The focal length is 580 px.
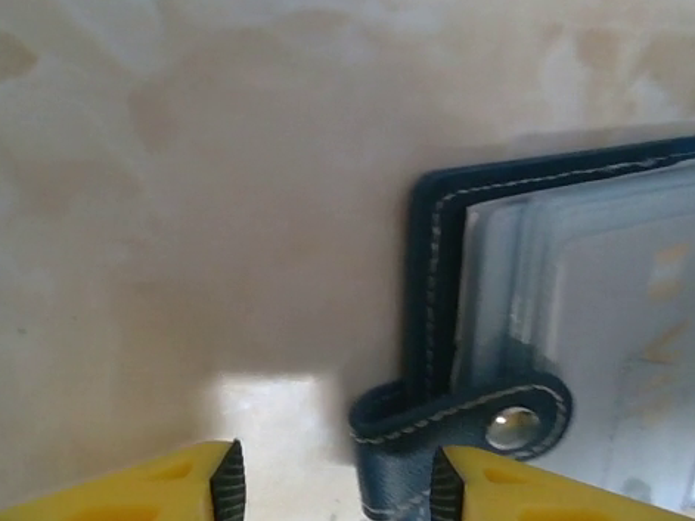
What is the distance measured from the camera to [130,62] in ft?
0.245

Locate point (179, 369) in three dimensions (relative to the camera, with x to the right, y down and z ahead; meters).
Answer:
(-0.027, 0.018, 0.093)

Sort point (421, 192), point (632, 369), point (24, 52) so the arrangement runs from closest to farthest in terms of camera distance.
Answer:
1. point (24, 52)
2. point (421, 192)
3. point (632, 369)

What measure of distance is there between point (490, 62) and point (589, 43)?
0.021m

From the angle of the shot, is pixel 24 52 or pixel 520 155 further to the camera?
pixel 520 155

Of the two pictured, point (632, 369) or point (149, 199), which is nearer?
point (149, 199)

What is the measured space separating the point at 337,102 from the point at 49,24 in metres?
0.040

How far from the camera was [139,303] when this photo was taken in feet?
0.284

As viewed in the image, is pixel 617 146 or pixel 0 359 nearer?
pixel 0 359

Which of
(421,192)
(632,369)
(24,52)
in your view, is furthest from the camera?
(632,369)

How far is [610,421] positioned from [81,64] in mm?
118

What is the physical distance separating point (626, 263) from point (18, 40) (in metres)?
0.103

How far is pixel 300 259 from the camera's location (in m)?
0.095

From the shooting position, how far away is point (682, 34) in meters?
0.110

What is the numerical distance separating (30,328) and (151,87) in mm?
38

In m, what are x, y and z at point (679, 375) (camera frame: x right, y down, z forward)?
(0.073, 0.025, 0.128)

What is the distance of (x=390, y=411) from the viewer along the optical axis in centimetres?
11.0

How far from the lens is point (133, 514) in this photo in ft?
0.231

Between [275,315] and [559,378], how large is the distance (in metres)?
0.053

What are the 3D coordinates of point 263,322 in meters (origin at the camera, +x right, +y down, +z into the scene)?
(-0.014, 0.010, 0.096)

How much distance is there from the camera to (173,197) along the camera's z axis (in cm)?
8.3

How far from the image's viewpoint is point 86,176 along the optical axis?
0.077 meters

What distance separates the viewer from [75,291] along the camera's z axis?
8.2 centimetres
